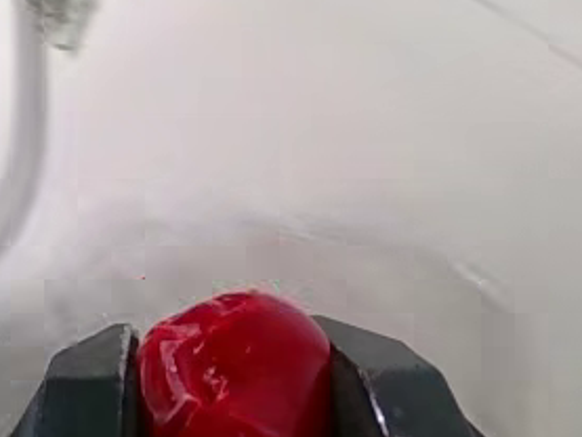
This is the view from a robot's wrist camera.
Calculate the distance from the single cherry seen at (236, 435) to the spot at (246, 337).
0.012 metres
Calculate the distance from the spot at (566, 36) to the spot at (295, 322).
0.419 metres
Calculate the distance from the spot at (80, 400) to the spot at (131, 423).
0.005 metres
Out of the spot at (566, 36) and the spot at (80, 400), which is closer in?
The spot at (80, 400)
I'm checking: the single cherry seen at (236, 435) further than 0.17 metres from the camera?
No
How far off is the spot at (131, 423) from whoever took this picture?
0.073 metres
